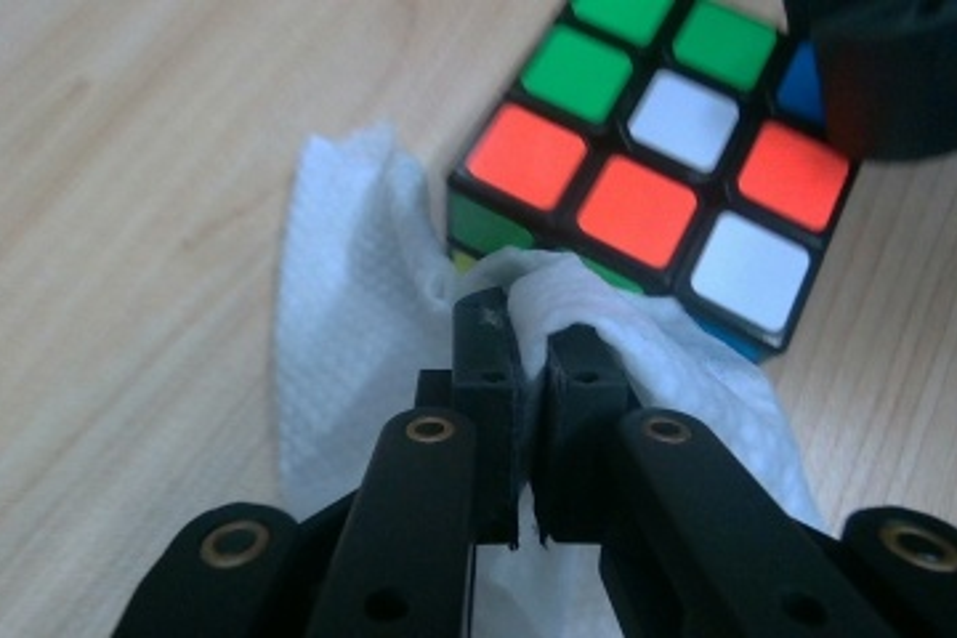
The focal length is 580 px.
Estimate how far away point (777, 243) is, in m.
0.084
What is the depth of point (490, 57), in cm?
16.4
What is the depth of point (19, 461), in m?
0.128
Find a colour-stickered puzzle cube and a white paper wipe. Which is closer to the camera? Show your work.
Colour-stickered puzzle cube: pixel (649, 163), depth ≈ 8.9 cm
White paper wipe: pixel (370, 285), depth ≈ 12.5 cm
Comparison: 8.9 < 12.5
Answer: colour-stickered puzzle cube
